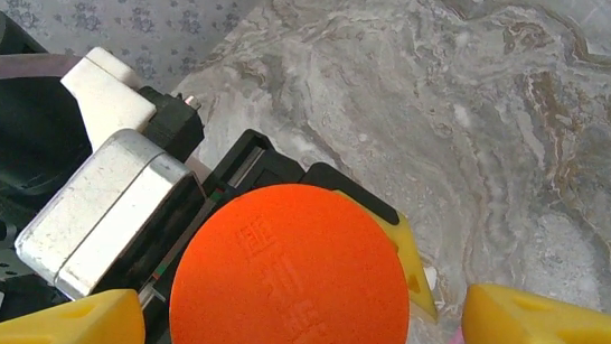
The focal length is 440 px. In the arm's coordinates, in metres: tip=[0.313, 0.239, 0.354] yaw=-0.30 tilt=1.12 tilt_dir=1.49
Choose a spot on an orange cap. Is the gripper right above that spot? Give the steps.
Orange cap: at (290, 298)
Going straight down, the gripper lands at: (303, 307)
Offset right in the picture ≈ 0.001 m
Offset up in the picture ≈ -0.001 m
Picture right, in the arm's axes = (cos(yaw), sin(yaw)) = (cos(-0.30), sin(-0.30)) = (0.955, -0.296)
Picture up, in the arm's axes = (-sin(yaw), cos(yaw)) = (0.296, 0.955)
Move = offset right × picture right + offset up × picture up = 0.001 × (0.955, -0.296) + (-0.001) × (0.296, 0.955) = (0.001, -0.001) m
New position = tip + move = (0.313, 0.239) + (0.001, -0.001) = (0.314, 0.238) m
Length of the move = √(0.001² + (-0.001)²) = 0.001 m
Lined up (within 0.02 m)? 0.001 < 0.02, so yes
